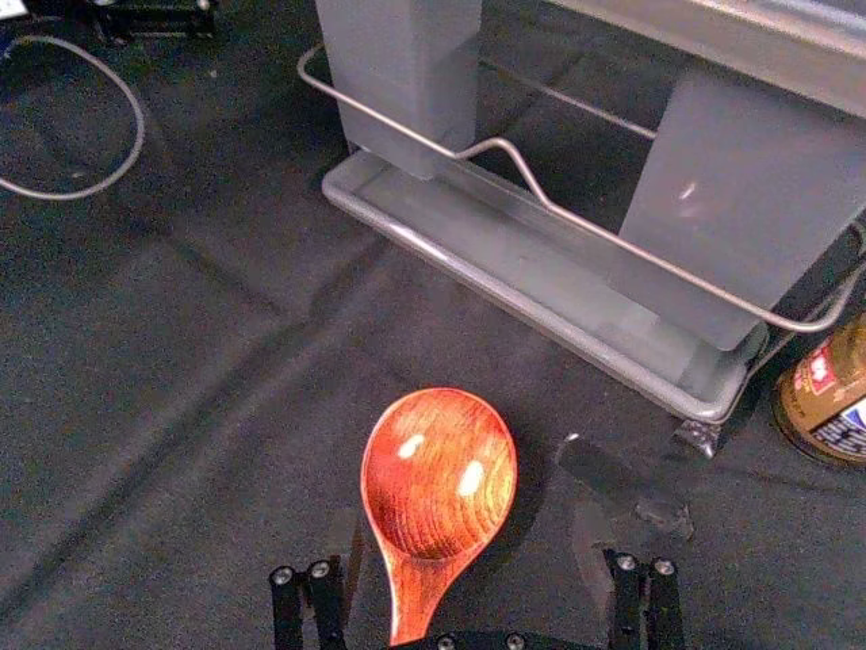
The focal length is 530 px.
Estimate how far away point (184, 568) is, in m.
0.21
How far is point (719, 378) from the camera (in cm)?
23.0
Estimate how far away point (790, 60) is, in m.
0.12
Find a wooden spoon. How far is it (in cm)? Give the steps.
Pixel: (440, 459)
Opposite edges: (370, 524), (511, 497)
Apparent size = sqrt((511 - 370)**2 + (524 - 497)**2) = 144 px
Actual size ~ 5.3 cm
Depth = focal length * actual size / apparent size = 530 * 5.3 / 144 = 19.5 cm
